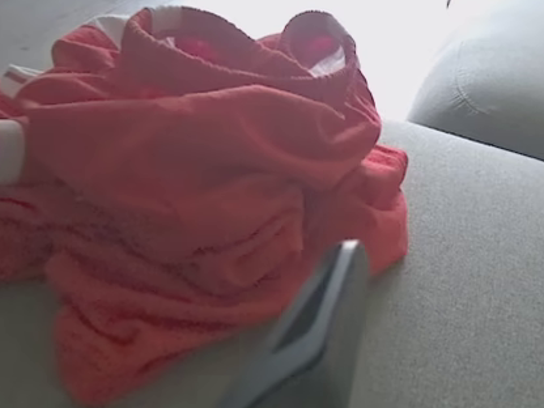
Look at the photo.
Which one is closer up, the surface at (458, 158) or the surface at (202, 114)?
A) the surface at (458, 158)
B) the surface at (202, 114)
B) the surface at (202, 114)
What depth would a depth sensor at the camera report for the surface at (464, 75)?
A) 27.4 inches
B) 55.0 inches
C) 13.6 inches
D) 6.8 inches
A) 27.4 inches
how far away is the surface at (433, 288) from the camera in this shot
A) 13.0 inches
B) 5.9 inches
A) 13.0 inches
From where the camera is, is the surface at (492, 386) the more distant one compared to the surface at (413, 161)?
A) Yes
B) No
B) No
